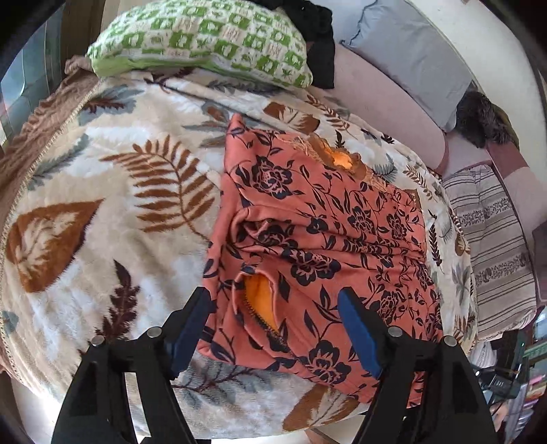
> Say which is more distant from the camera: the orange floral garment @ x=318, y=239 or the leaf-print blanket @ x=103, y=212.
the orange floral garment
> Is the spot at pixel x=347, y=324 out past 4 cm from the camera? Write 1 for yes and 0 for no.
1
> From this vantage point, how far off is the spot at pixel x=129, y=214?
approximately 18.5 cm
